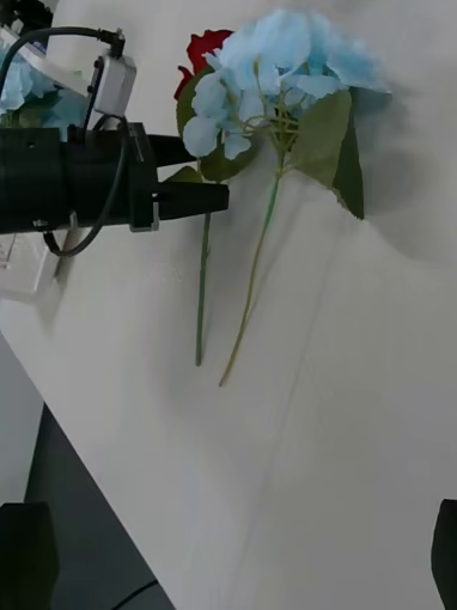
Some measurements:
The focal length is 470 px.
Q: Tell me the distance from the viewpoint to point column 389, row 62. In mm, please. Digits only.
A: 324
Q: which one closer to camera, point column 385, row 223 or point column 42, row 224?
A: point column 385, row 223
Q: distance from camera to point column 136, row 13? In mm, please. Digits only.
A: 646
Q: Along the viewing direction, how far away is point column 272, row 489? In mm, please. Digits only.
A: 385
